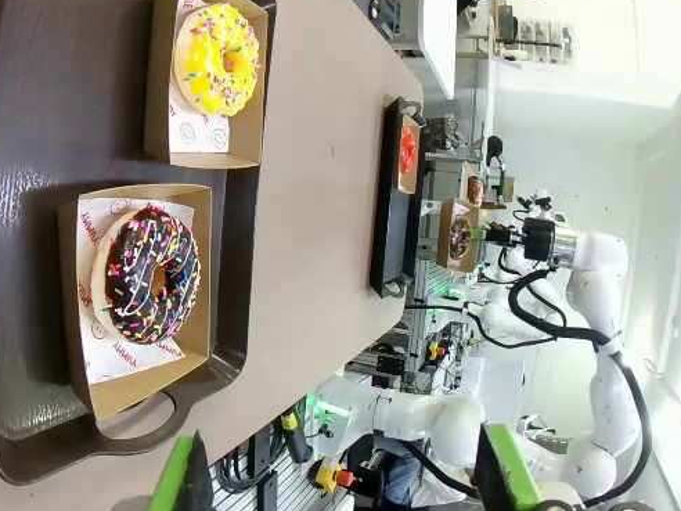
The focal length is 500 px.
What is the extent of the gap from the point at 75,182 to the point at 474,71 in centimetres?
451.2

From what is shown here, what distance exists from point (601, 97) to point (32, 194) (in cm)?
483.9

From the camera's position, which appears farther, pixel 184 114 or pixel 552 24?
pixel 552 24

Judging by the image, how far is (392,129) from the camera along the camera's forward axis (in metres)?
0.920

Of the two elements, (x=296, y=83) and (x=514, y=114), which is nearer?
(x=296, y=83)

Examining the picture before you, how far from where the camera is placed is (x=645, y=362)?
12.364 feet

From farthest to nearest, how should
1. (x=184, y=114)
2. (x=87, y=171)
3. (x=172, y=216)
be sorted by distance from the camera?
(x=184, y=114) → (x=172, y=216) → (x=87, y=171)

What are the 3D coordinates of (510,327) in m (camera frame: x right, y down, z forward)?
(0.905, 0.378, 2.553)

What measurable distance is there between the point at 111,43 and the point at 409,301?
238.0 centimetres

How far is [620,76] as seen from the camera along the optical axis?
394.0 centimetres

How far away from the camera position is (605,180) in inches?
171.36

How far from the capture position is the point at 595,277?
932 mm

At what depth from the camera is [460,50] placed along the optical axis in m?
4.293

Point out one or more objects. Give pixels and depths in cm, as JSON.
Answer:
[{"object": "yellow donut", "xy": [215, 60], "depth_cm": 35.4}]

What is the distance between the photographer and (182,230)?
343mm

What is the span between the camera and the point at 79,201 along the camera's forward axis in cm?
26.5

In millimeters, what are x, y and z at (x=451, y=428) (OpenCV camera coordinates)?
(242, 372, 1020)

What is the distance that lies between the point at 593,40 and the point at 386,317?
14.076 ft
